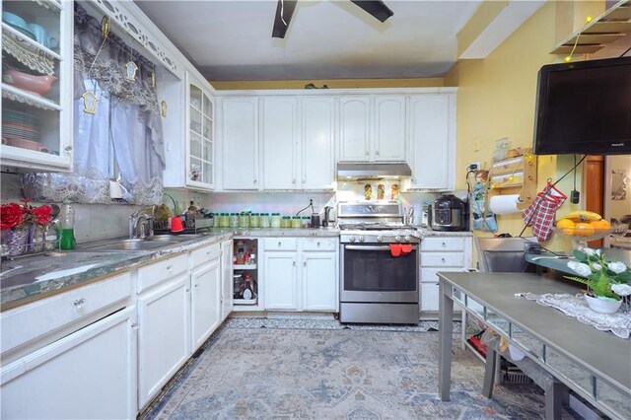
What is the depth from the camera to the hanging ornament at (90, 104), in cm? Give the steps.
Opposite edges: (90, 90), (90, 114)
Actual span across the line of sight: about 14.7 cm
Span in pixels = 114 - 90 = 24 px
Focal length: about 250 px
Distance = focal length * actual span / span in pixels = 250 * 14.7 / 24 = 153.1 cm
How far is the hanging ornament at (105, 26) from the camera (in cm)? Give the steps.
Opposite edges: (105, 15), (104, 39)
Actual span across the line of sight: about 14.8 cm
Span in pixels = sqrt((105 - 104)^2 + (39 - 15)^2) = 24 px
Distance = focal length * actual span / span in pixels = 250 * 14.8 / 24 = 154.2 cm
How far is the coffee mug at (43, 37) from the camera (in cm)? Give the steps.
Opposite edges: (28, 25), (58, 47)
Actual span across the line of sight: about 17.9 cm
Span in pixels = sqrt((58 - 28)^2 + (47 - 25)^2) = 37 px
Distance = focal length * actual span / span in pixels = 250 * 17.9 / 37 = 120.9 cm
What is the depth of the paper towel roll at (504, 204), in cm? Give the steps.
Opposite edges: (488, 204), (519, 202)
Actual span across the line of sight: about 26.2 cm
Span in pixels = sqrt((519 - 488)^2 + (204 - 202)^2) = 31 px
Distance = focal length * actual span / span in pixels = 250 * 26.2 / 31 = 211.3 cm
